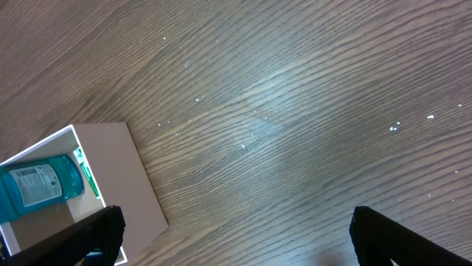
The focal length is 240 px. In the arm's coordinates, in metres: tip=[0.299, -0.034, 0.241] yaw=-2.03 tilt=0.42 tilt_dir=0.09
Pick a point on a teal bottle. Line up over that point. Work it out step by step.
Teal bottle: at (40, 182)
Going straight down, the gripper lands at: (275, 144)
Offset right in the image ~ -0.346 m
Offset up in the image ~ -0.062 m
Image right, in the arm's axes = (cos(yaw), sin(yaw)) = (cos(-2.03), sin(-2.03)) = (-0.443, -0.896)
Image up, in the arm's axes = (-sin(yaw), cos(yaw)) = (0.896, -0.443)
Move = offset right * image right + offset up * image up = -0.346 * (-0.443, -0.896) + (-0.062) * (0.896, -0.443) = (0.098, 0.337) m
Target = tip + move = (0.299, -0.034) + (0.098, 0.337) = (0.397, 0.303) m
Distance to move = sqrt(0.098**2 + 0.337**2) = 0.351 m
Lined up before moving (within 0.02 m)? 0.351 >= 0.02, so no
